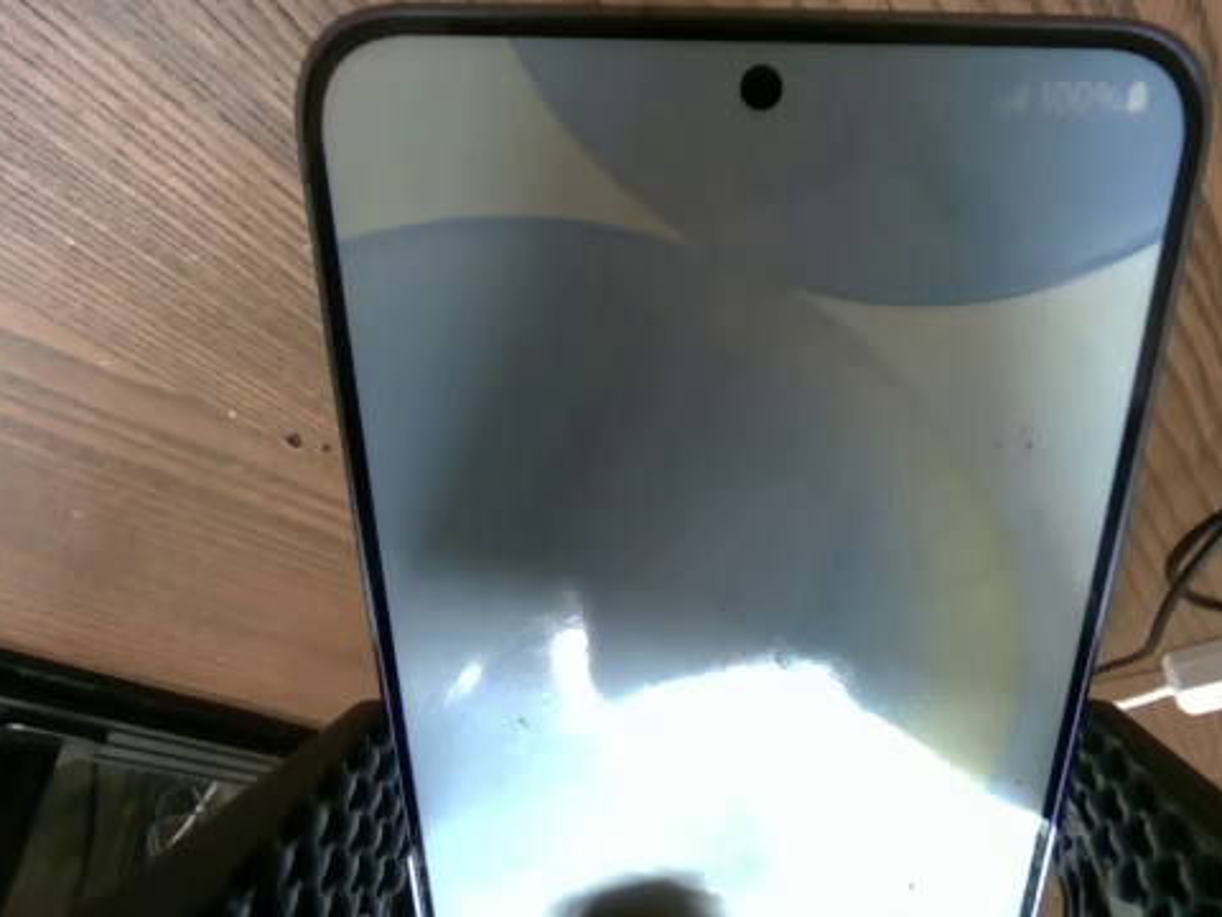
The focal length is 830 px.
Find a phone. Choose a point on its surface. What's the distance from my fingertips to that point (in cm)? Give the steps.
Where the fingertips would meet: at (699, 753), depth ≈ 9.5 cm
Phone: at (747, 258), depth ≈ 6.7 cm
Forward = object depth - fingertip depth = 6.7 - 9.5 = -2.8 cm
Right of the fingertips ≈ 0.4 cm
Down from the fingertips ≈ -5.0 cm
Straight-line distance = sqrt(forward^2 + right^2 + down^2) = sqrt((-2.8)^2 + 0.4^2 + (-5.0)^2) = 5.7 cm
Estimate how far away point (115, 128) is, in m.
0.163
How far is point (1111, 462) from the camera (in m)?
0.074
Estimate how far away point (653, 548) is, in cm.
7.7
